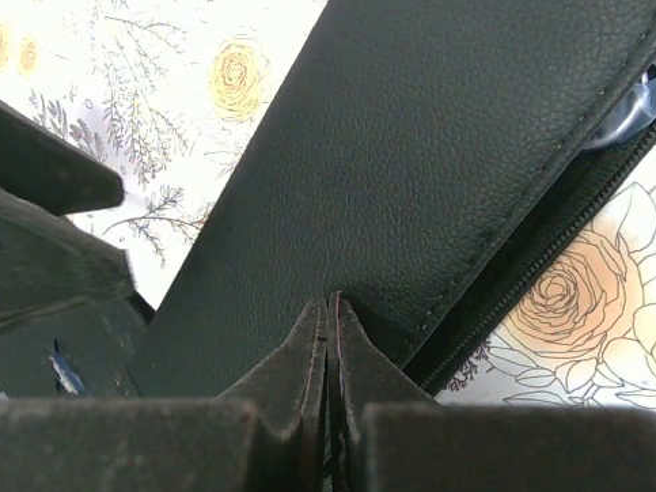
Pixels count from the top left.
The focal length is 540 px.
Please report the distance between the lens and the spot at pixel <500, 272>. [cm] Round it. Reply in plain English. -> Seen from the camera, the spot at pixel <500, 272> lies at a depth of 14 centimeters.
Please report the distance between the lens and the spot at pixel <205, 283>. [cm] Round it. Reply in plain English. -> Seen from the camera, the spot at pixel <205, 283> lies at a depth of 19 centimeters.
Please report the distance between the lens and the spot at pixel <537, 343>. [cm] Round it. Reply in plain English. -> Seen from the camera, the spot at pixel <537, 343> lies at a depth of 15 centimeters.
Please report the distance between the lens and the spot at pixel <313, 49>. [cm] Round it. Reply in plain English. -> Seen from the camera, the spot at pixel <313, 49> lies at a depth of 16 centimeters.
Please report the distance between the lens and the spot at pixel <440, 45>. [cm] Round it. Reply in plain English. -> Seen from the camera, the spot at pixel <440, 45> lies at a depth of 13 centimeters.
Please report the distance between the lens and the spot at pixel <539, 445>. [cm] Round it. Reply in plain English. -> Seen from the camera, the spot at pixel <539, 445> lies at a depth of 3 centimeters.
